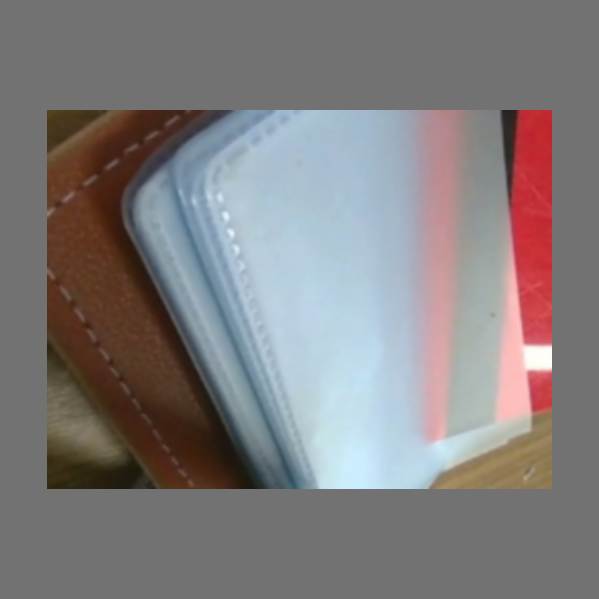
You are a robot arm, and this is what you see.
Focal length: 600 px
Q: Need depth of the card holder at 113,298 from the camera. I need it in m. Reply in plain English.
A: Around 0.064 m.
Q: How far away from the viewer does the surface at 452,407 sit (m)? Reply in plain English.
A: Maybe 0.113 m.
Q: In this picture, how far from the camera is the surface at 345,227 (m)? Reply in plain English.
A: Close to 0.079 m.
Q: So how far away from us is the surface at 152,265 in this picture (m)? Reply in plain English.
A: The camera is 0.064 m from the surface at 152,265.
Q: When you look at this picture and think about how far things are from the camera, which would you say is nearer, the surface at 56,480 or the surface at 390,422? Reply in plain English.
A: The surface at 56,480 is closest.
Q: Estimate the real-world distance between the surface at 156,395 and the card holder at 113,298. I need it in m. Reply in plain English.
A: Around 0.014 m, point to point.
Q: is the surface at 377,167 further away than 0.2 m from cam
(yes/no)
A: No.
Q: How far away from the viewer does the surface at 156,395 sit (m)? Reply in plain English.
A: It's roughly 0.071 m from the lens.
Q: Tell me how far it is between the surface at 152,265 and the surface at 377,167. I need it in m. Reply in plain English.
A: Straight line: 0.034 m.
